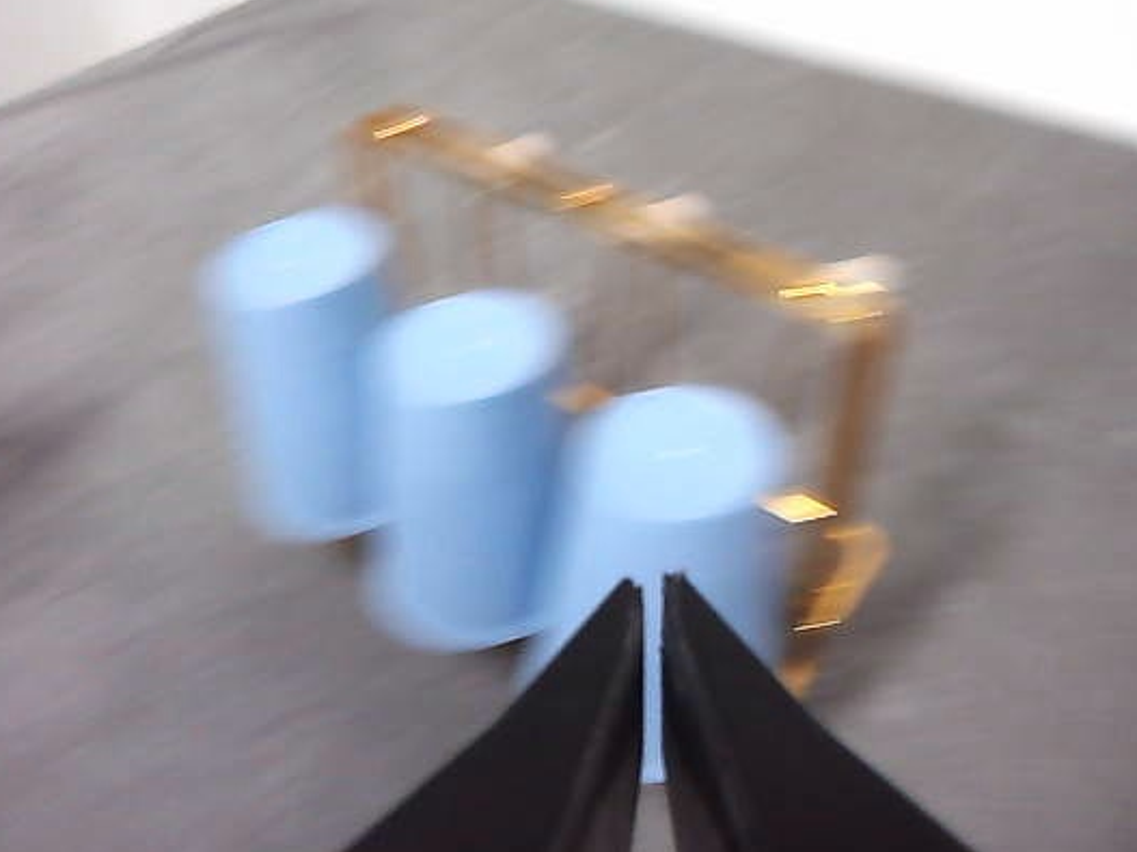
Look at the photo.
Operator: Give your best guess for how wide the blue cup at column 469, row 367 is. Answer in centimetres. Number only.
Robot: 6.1
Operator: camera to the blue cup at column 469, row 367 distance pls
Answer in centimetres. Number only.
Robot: 30.7
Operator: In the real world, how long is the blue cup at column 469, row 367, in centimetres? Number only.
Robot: 12.5
